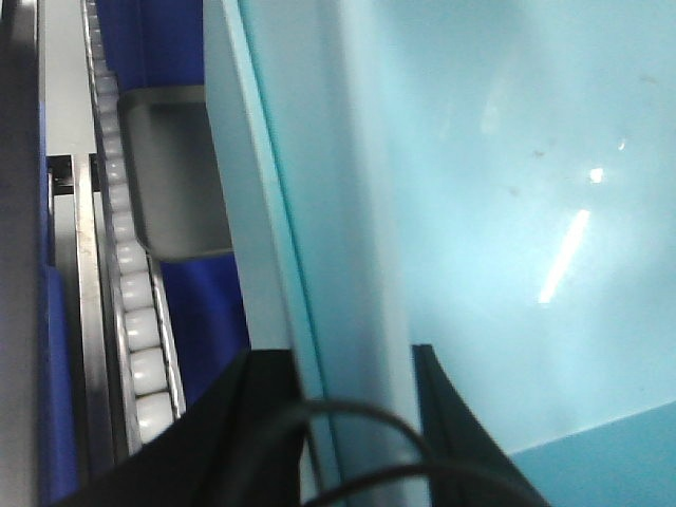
What's the camera's distance to the pale sky-blue bin @ (475, 211)? Give it in cm.

19.5 centimetres.

What's the camera's distance to the spot at (585, 55)? Give it in cm.

21.1 centimetres.

What's the camera's distance to the spot at (249, 286)? Give it in cm.

17.8 centimetres.

What's the camera's distance to the spot at (413, 44)? Give it in cm.

19.3 centimetres.

